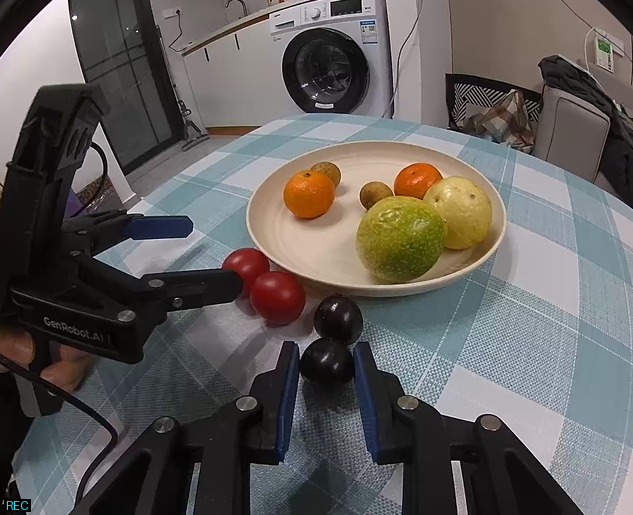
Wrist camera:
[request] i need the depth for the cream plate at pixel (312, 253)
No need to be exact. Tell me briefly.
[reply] Roughly 193 mm.
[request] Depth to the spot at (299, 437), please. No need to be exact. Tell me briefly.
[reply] Maybe 109 mm.
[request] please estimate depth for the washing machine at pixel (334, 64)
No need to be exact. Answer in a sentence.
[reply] The camera is 1232 mm from the washing machine at pixel (334, 64).
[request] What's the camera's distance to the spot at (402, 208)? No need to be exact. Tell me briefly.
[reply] 134 mm, roughly.
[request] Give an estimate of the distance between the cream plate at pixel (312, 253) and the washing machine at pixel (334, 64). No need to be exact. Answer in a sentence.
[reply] I'd say 1484 mm.
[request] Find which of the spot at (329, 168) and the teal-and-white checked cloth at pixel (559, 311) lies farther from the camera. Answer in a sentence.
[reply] That would be the spot at (329, 168).
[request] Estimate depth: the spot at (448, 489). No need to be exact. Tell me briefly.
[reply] Depth: 38 mm.
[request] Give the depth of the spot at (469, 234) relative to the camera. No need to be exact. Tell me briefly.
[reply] 147 mm from the camera.
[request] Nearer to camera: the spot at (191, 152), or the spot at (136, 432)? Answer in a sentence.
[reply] That's the spot at (136, 432).
